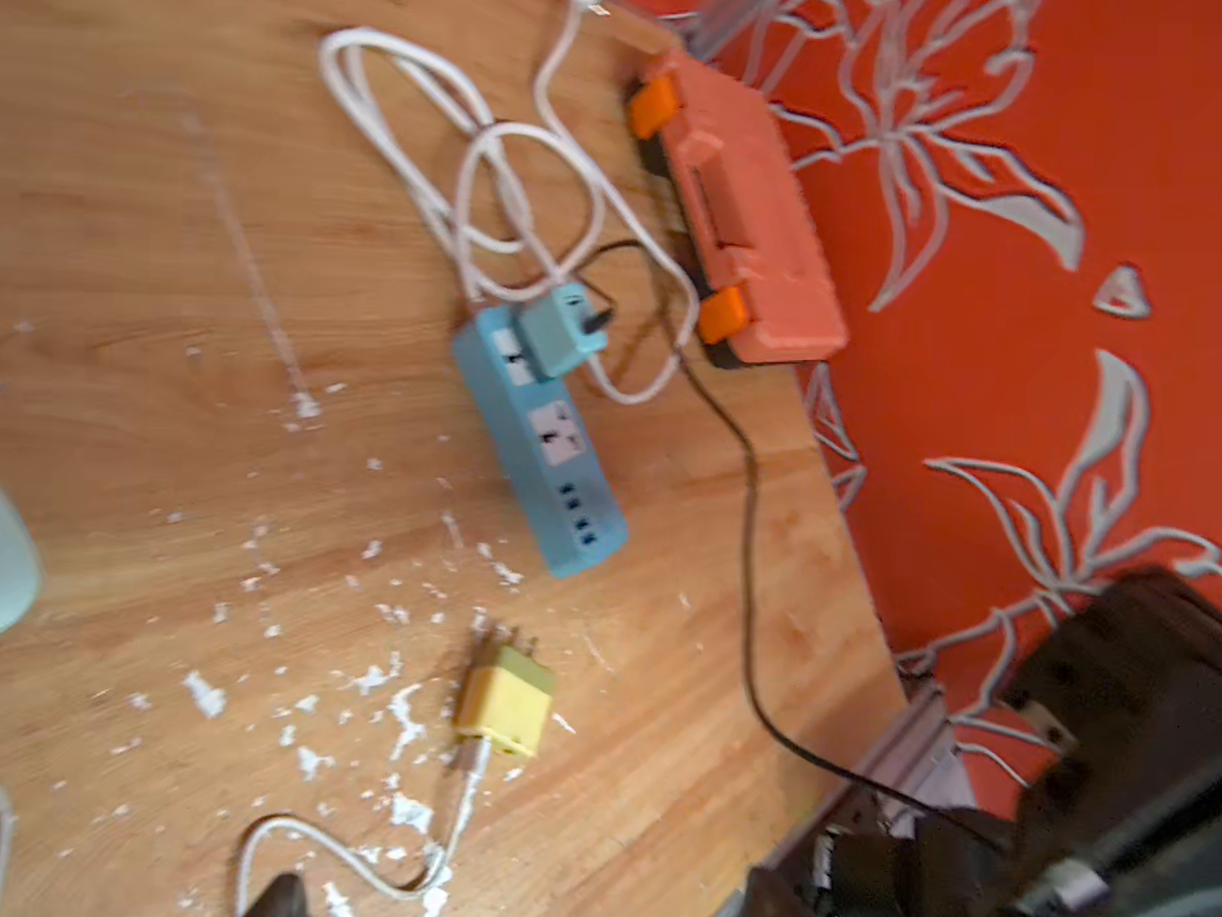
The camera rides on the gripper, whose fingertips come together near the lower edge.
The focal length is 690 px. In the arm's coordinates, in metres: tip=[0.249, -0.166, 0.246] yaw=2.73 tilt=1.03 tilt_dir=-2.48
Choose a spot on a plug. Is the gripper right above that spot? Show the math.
Plug: at (511, 686)
Spot straight below the gripper: (146, 845)
Error right in the picture ≈ 0.155 m
Error up in the picture ≈ 0.068 m
Picture right, in the arm's axes = (cos(yaw), sin(yaw)) = (cos(2.73), sin(2.73)) = (-0.916, 0.400)
Picture up, in the arm's axes = (-sin(yaw), cos(yaw)) = (-0.400, -0.916)
Move = error right * picture right + error up * picture up = 0.155 * (-0.916, 0.400) + 0.068 * (-0.400, -0.916) = (-0.169, 0.000) m
Goal = tip + move = (0.249, -0.166) + (-0.169, 0.000) = (0.080, -0.166) m
Distance to move = sqrt((-0.169)^2 + 0.000^2) = 0.169 m
Lined up (within 0.02 m)? 0.169 >= 0.02, so no
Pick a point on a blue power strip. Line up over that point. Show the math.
Blue power strip: at (544, 449)
Spot straight below the gripper: (146, 845)
Error right in the picture ≈ 0.174 m
Error up in the picture ≈ 0.199 m
Picture right, in the arm's axes = (cos(yaw), sin(yaw)) = (cos(2.73), sin(2.73)) = (-0.916, 0.400)
Picture up, in the arm's axes = (-sin(yaw), cos(yaw)) = (-0.400, -0.916)
Move = error right * picture right + error up * picture up = 0.174 * (-0.916, 0.400) + 0.199 * (-0.400, -0.916) = (-0.239, -0.113) m
Goal = tip + move = (0.249, -0.166) + (-0.239, -0.113) = (0.010, -0.279) m
Distance to move = sqrt((-0.239)^2 + (-0.113)^2) = 0.264 m
Lined up before the move (within 0.02 m)? 0.264 >= 0.02, so no
